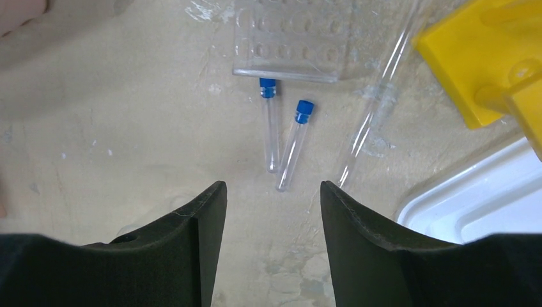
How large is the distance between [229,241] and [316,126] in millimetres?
157

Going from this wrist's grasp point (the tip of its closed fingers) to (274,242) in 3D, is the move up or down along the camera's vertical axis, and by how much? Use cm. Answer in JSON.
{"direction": "down", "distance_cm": 7.1}

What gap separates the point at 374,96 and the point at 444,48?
53 millimetres

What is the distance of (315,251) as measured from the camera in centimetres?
27.2

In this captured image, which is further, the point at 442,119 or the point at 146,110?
the point at 146,110

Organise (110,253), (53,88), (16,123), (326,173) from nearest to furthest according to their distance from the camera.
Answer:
(110,253), (326,173), (53,88), (16,123)

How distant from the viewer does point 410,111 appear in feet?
0.686

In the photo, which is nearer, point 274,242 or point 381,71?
point 381,71

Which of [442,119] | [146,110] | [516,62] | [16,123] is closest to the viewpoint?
[516,62]

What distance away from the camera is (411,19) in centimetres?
19.0

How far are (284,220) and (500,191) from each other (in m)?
0.174

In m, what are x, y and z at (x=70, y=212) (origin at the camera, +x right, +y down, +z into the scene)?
(-0.265, 0.070, 0.354)

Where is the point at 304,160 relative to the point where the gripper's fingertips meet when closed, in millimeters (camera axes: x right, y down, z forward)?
(27, -13, 95)

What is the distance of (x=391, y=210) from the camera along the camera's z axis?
0.238 m

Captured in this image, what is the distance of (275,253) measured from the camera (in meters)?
0.286

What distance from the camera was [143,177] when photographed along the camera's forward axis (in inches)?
11.87

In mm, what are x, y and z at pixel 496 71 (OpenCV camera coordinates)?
(140, -55, 174)

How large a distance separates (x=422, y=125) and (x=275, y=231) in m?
0.164

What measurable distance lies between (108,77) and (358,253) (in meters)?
0.290

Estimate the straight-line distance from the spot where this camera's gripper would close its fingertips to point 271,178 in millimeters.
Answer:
109

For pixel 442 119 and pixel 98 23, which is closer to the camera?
pixel 442 119

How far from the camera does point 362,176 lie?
23.5 centimetres

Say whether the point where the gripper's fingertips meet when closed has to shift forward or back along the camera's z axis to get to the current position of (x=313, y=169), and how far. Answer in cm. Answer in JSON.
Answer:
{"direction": "forward", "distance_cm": 9.5}

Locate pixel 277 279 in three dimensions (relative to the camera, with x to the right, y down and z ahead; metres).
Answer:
(0.001, 0.131, 0.298)

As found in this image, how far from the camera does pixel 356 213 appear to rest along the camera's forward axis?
0.320 ft

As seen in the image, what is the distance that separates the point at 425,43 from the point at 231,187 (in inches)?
7.84

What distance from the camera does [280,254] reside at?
0.285 m
